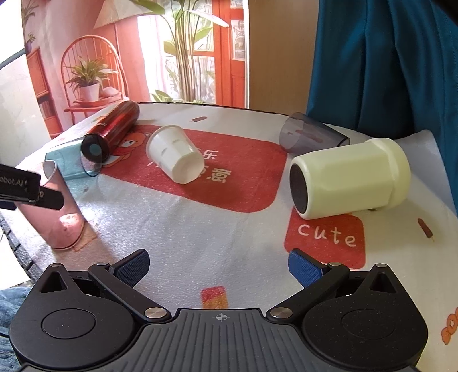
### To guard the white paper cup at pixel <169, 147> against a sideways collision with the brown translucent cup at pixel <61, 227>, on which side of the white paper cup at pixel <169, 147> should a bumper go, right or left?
left

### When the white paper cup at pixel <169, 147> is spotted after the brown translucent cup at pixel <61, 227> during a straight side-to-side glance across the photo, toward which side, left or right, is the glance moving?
right

